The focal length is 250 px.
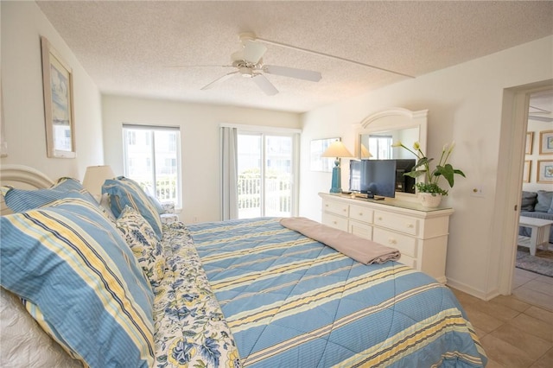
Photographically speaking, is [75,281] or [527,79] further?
[527,79]

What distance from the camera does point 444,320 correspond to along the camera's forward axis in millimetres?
1189

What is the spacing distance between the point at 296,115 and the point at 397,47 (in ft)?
10.3

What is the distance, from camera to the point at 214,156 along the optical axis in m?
4.62

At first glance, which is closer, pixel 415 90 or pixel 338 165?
pixel 415 90

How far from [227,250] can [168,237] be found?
0.55m

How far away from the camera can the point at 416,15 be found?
5.80 feet

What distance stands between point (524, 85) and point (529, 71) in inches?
4.4

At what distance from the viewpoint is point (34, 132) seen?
1.57 metres

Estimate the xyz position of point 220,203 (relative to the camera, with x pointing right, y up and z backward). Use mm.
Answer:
(-1029, -359, -4664)

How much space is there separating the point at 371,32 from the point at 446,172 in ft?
5.06

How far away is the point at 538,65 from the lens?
7.00ft

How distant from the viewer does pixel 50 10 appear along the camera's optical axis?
1730mm

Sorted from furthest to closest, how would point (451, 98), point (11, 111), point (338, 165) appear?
point (338, 165), point (451, 98), point (11, 111)

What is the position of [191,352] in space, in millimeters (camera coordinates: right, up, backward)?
(-265, -526, -787)

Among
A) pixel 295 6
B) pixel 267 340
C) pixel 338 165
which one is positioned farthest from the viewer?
pixel 338 165

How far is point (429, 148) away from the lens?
9.78 feet

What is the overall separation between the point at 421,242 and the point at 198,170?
3.58m

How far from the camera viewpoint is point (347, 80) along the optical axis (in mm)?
3168

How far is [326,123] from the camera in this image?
4586mm

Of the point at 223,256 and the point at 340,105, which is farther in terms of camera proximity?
the point at 340,105

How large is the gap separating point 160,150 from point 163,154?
0.08 m

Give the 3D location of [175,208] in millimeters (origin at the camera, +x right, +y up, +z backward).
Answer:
(-1748, -428, -4387)
